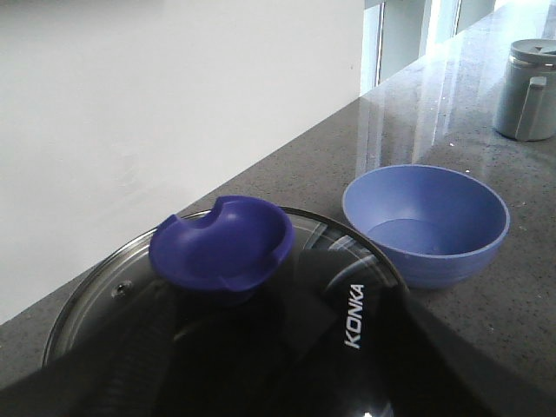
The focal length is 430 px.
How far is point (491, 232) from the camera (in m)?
0.394
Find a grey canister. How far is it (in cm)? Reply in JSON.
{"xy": [526, 115], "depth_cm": 60.1}
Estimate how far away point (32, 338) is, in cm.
37.5
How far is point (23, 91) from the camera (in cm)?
34.4
